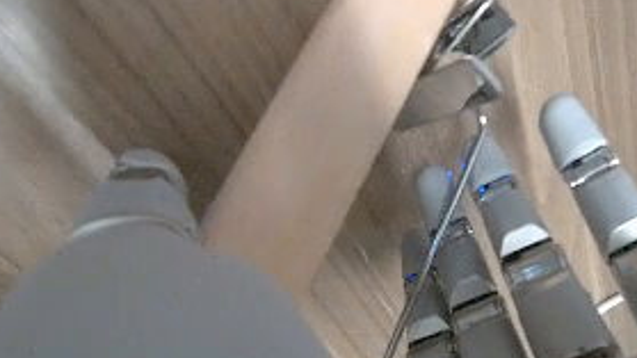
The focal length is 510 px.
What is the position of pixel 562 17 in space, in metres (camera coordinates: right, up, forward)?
(0.100, 0.060, 0.206)

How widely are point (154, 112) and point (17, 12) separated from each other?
3.6 cm

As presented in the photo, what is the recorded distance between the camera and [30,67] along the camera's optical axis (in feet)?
0.468

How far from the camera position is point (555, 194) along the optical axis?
0.243 meters

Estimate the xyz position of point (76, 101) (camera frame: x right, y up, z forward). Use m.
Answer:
(-0.062, 0.017, 0.149)

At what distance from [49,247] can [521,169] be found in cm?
18.6

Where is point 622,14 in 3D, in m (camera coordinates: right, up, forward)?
(0.134, 0.066, 0.219)

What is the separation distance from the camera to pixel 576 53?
21.6 cm

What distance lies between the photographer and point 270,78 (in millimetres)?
167

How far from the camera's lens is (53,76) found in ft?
0.476

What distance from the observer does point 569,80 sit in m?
0.220

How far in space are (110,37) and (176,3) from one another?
0.75 inches

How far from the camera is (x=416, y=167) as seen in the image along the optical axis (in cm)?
20.3

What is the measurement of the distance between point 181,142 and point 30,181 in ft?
0.130

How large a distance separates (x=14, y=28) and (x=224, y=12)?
0.050 m

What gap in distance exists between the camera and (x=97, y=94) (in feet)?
0.492

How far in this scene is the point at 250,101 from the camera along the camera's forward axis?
0.167 meters
